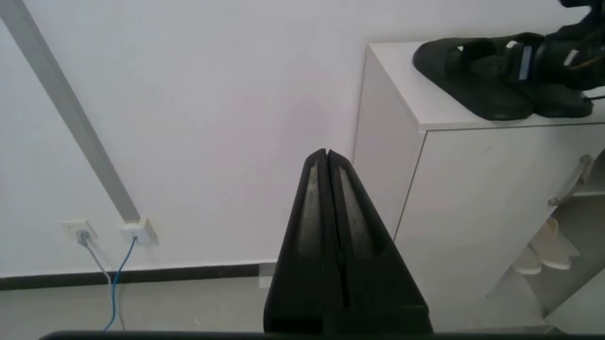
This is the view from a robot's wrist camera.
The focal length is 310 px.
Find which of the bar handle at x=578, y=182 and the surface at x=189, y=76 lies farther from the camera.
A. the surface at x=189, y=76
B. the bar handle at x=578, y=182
A

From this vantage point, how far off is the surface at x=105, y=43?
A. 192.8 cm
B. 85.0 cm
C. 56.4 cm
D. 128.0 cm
C

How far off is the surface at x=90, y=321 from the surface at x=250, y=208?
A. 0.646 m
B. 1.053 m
A

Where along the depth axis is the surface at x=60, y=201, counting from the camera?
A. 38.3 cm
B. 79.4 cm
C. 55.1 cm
B

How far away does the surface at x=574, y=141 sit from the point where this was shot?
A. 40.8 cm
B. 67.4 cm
A

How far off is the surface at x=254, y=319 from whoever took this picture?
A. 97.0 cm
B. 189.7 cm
A

